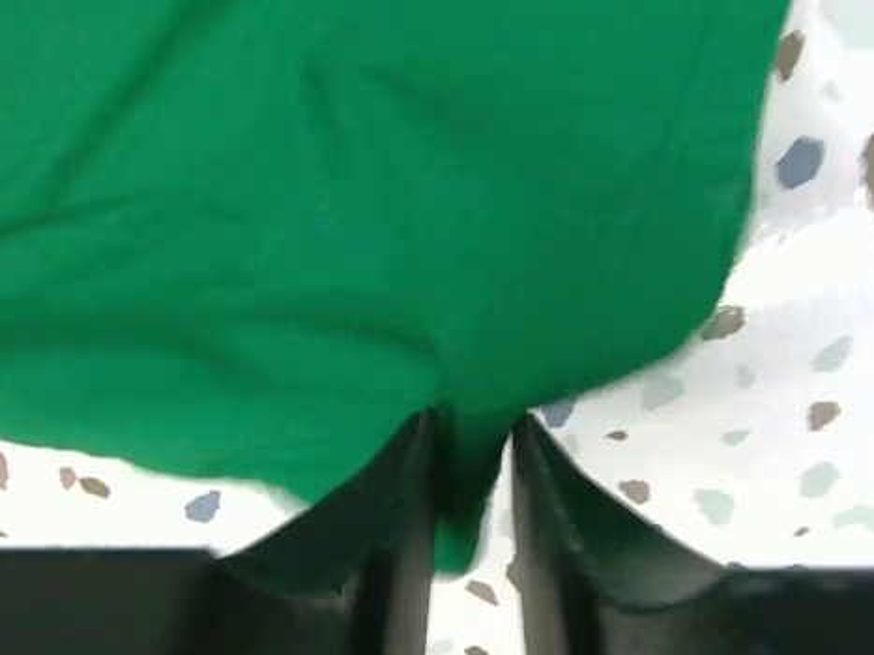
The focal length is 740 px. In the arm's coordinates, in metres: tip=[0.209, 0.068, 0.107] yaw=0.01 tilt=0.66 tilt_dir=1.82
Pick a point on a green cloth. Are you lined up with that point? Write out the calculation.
Green cloth: at (253, 169)
Spot straight below the gripper: (528, 330)
Error right in the picture ≈ -0.088 m
Error up in the picture ≈ 0.051 m
Picture right, in the arm's axes = (cos(yaw), sin(yaw)) = (cos(0.01), sin(0.01)) = (1.000, 0.010)
Picture up, in the arm's axes = (-sin(yaw), cos(yaw)) = (-0.010, 1.000)
Move = error right × picture right + error up × picture up = -0.088 × (1.000, 0.010) + 0.051 × (-0.010, 1.000) = (-0.089, 0.050) m
New position = tip + move = (0.209, 0.068) + (-0.089, 0.050) = (0.120, 0.118) m
Distance to move = √((-0.089)² + 0.050²) = 0.102 m
Lined up (within 0.02 m)? 0.102 ≥ 0.02, so no
